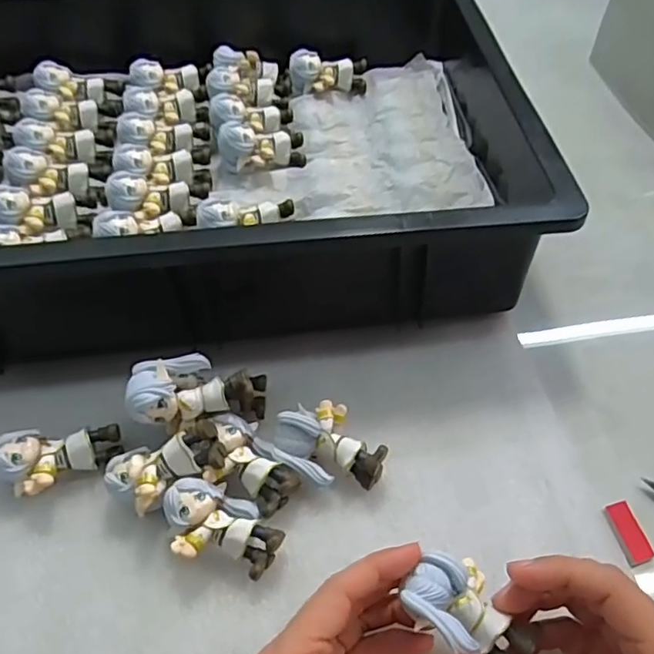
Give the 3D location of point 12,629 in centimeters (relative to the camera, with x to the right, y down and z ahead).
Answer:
(-15.0, 14.7, 27.5)

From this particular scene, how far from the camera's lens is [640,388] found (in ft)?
1.155

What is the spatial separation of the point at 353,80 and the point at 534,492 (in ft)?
1.250

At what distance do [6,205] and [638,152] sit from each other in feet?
1.626

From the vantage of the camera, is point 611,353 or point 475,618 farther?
point 611,353

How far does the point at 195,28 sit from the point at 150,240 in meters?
0.261

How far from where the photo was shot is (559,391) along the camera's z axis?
34.8cm

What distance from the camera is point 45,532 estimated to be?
1.009 feet

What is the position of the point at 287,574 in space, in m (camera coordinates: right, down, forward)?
(-0.020, 0.128, 0.282)

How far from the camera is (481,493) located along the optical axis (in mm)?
302

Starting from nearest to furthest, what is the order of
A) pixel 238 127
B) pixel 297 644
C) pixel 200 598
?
pixel 297 644 < pixel 200 598 < pixel 238 127

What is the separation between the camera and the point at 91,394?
38.2 cm

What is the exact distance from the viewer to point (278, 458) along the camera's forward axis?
310 millimetres

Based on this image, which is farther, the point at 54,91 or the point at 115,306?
the point at 54,91

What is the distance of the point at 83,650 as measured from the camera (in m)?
0.266

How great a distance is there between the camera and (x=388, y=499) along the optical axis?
305 millimetres

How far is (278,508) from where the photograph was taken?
0.301 meters

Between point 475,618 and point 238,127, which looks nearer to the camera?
point 475,618

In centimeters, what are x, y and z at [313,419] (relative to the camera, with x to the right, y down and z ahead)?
(-0.6, 5.2, 31.1)

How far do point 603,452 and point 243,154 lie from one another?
320 mm

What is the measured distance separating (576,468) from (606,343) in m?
0.104

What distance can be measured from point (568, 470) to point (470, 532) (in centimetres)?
7.3

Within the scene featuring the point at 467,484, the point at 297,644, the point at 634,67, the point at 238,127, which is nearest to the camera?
the point at 297,644
